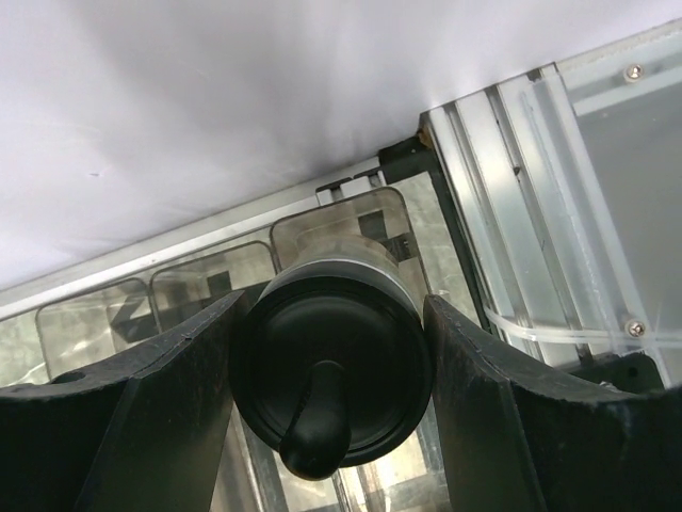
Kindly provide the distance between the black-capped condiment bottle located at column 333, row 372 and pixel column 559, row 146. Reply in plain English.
Somewhere around 24.1 centimeters.
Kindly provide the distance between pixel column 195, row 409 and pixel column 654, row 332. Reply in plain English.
Somewhere around 28.5 centimeters.
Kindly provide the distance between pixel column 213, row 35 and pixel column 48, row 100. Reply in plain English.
Somewhere around 6.5 centimeters.
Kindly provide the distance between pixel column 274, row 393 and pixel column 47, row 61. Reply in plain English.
Somewhere around 12.7 centimeters.
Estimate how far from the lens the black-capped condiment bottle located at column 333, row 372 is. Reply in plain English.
The camera is 11.6 centimeters from the black-capped condiment bottle located at column 333, row 372.
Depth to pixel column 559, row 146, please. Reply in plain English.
Roughly 27.7 centimeters.
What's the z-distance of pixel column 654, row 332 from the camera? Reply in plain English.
Its depth is about 26.5 centimeters.
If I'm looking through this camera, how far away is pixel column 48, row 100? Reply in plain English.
Around 15.0 centimeters.
